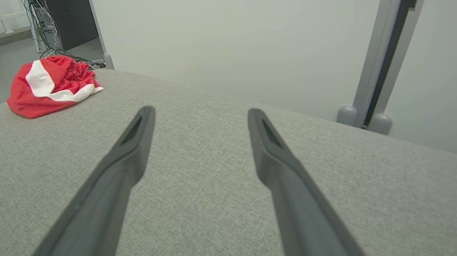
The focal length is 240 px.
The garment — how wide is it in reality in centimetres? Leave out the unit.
16.6

